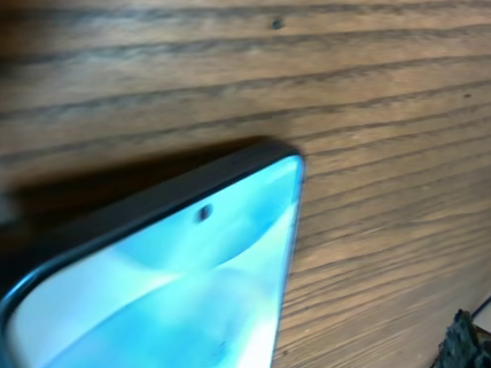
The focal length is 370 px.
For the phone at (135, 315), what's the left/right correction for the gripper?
27 mm left
